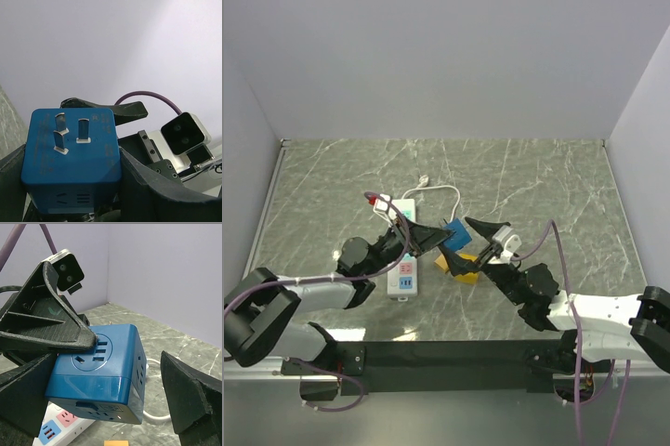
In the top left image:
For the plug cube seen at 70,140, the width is 0.06 metres.
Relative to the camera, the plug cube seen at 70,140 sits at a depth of 0.13 metres.
